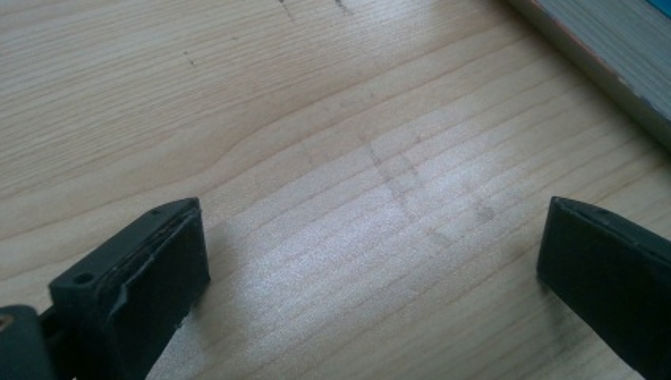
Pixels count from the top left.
(1) I need to know: is point 135,211 over 4.9 centimeters from the camera?
(A) No
(B) Yes
Solution: B
(2) What's the spatial distance between point 412,333 and point 554,285?
(A) 2.0 centimeters
(B) 3.8 centimeters
Solution: B
(3) Please determine whether point 290,86 is closer to the camera than point 412,333.
(A) No
(B) Yes
Solution: A
(4) Which of point 407,176 and point 554,285 is the camera farther from?
(A) point 407,176
(B) point 554,285
Solution: A
(5) For this image, determine the depth of point 285,309.
(A) 34.4 centimeters
(B) 9.5 centimeters
(C) 18.0 centimeters
Solution: B
(6) How far apart, point to point, are point 432,282 and point 290,86?
(A) 4.6 centimeters
(B) 8.1 centimeters
(C) 14.5 centimeters
(D) 25.9 centimeters
Solution: B
(7) What's the as-the-crow-flies distance from point 285,309 to point 407,176?
(A) 8.2 centimeters
(B) 5.4 centimeters
Solution: B
(8) How far is point 432,282 from where the picture was taken?
(A) 71.0 centimeters
(B) 9.7 centimeters
(C) 36.6 centimeters
(D) 18.8 centimeters
Solution: B
